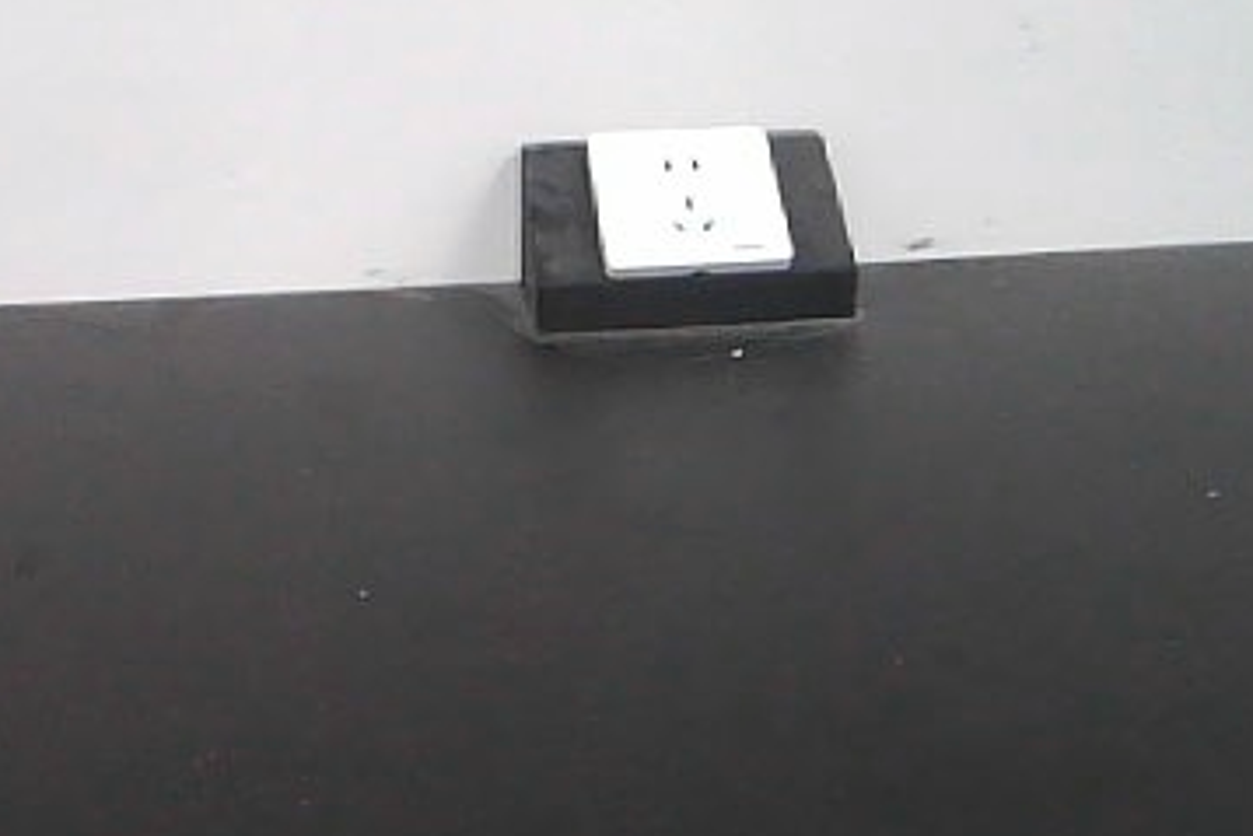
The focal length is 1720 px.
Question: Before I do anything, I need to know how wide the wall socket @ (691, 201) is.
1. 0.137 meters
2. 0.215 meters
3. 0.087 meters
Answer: 3

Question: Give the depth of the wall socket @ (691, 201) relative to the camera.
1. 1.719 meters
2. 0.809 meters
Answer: 2

